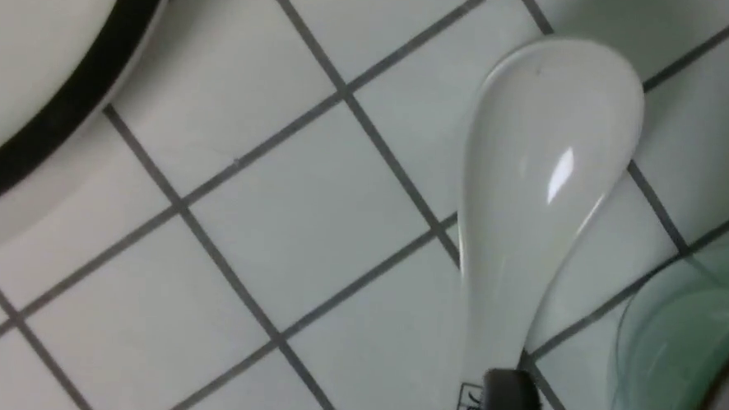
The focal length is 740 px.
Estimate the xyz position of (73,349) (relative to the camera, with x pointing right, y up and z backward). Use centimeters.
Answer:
(-6.9, -3.4, -18.2)

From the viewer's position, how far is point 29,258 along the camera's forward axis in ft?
0.590

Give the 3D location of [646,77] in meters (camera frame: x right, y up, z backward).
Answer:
(0.067, 0.030, -0.175)

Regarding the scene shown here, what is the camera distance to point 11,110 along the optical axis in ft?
0.542

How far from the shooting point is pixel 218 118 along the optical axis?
0.579 feet

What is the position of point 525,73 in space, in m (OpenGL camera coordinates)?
(0.033, 0.027, -0.150)

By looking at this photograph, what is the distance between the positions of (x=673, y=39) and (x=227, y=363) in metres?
0.132

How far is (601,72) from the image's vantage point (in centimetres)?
14.7

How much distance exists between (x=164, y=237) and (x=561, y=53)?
99 millimetres

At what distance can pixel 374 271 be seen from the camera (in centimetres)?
17.9

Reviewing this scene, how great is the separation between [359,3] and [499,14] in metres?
0.032

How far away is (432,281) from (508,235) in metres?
0.022

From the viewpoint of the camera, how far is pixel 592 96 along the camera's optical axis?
15.1 cm

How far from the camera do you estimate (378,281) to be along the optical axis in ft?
0.589

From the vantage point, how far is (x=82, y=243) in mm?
179

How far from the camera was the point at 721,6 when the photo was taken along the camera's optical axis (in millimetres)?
173

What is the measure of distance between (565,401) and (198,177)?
10.5 centimetres

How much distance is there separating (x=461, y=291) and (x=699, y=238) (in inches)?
2.40
